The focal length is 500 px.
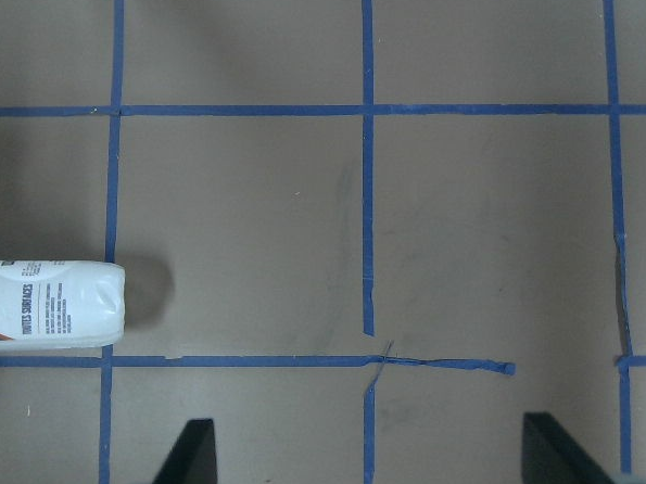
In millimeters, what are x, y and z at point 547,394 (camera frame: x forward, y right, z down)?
(466, 209, 142)

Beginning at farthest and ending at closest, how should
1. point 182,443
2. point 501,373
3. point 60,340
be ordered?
point 501,373, point 60,340, point 182,443

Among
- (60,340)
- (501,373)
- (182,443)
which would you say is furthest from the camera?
(501,373)

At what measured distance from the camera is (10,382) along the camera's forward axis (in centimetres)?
47.2

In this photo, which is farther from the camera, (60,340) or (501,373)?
(501,373)

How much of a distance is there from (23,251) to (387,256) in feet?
1.13

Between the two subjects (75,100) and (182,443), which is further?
(75,100)

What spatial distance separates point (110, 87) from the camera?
48.8 centimetres

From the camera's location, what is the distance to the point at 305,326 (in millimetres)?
472

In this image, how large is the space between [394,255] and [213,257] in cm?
17.1

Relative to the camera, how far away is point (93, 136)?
0.48m

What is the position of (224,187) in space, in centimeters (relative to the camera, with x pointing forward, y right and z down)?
(48.1, -9.4, -5.2)

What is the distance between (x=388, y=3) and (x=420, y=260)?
0.25 metres

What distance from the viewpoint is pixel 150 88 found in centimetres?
48.7

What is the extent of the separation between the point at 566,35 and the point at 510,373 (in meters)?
0.33

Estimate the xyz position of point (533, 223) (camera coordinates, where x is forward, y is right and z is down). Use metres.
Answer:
(0.475, 0.199, -0.018)

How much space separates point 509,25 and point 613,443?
1.337 feet

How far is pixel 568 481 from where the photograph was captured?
11.6 centimetres

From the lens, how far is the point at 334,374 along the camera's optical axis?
1.539 feet

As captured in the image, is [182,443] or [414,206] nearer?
[182,443]

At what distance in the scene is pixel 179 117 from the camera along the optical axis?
0.48 m

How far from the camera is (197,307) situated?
475mm

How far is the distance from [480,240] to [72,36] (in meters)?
0.44
